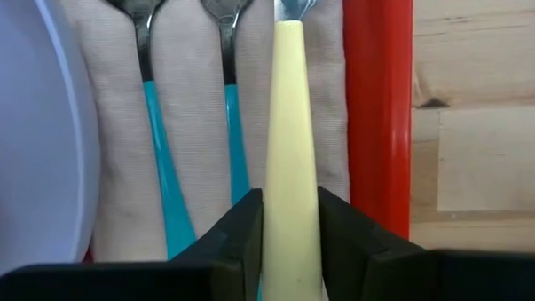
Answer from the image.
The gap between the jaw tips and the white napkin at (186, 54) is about 2.9 inches.
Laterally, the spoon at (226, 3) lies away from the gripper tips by 0.9 inches to the left.
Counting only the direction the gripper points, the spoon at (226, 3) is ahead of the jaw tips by 1.4 inches.
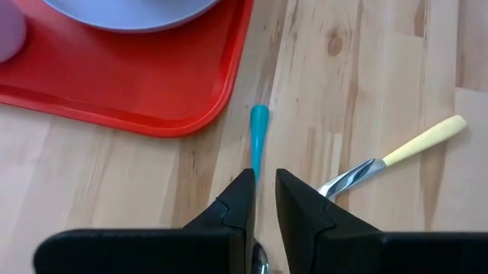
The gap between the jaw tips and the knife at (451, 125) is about 10.9 inches.
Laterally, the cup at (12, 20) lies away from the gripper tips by 9.4 inches to the left.
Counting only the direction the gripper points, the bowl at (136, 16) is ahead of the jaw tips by 8.2 inches.
